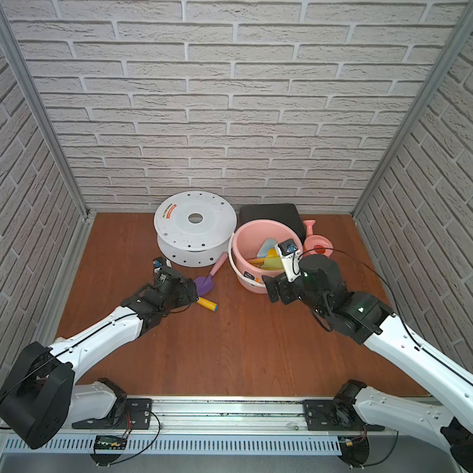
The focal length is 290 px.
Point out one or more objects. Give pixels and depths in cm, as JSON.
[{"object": "black tool case", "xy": [290, 209], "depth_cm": 117.7}, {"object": "white cable spool", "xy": [192, 229], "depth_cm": 104.6}]
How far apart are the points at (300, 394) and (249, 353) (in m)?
0.17
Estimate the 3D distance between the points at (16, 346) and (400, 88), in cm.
138.7
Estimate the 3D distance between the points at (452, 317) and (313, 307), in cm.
50.8
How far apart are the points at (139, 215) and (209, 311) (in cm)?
54.5
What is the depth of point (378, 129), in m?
0.97
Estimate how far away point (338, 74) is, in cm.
84.3
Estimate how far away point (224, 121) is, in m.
0.95
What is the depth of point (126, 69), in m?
0.83
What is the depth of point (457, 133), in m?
0.77
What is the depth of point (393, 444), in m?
0.71
